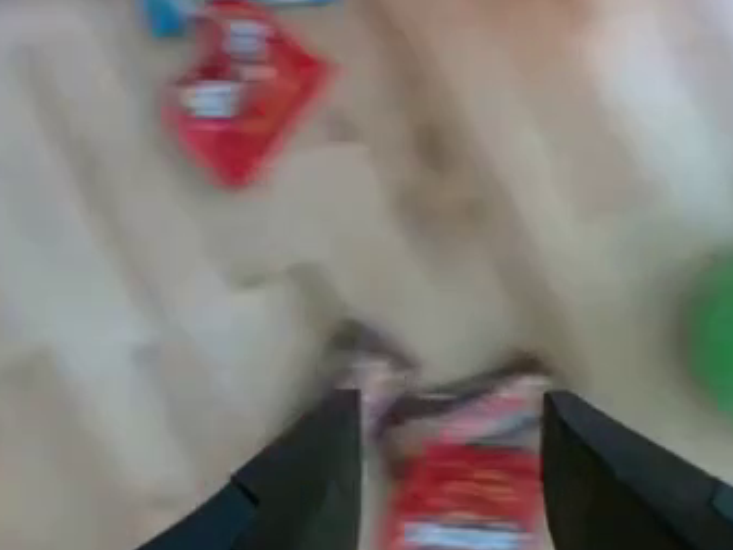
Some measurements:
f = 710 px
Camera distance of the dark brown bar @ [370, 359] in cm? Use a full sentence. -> The dark brown bar @ [370, 359] is at a depth of 33.4 centimetres.
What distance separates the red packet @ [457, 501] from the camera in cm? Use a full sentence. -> The red packet @ [457, 501] appears at a camera distance of 34.1 centimetres.
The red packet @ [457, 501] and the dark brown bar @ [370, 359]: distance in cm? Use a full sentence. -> The estimated distance from the dark brown bar @ [370, 359] to the red packet @ [457, 501] is 8.3 centimetres.
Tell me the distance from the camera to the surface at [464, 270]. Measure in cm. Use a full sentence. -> Looking through the camera, the surface at [464, 270] is about 36.2 centimetres away.
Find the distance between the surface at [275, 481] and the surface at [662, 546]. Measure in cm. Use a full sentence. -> Taking depth into account, the surface at [275, 481] and the surface at [662, 546] are 4.0 centimetres apart.
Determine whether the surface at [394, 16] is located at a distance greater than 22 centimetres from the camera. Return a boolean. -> True
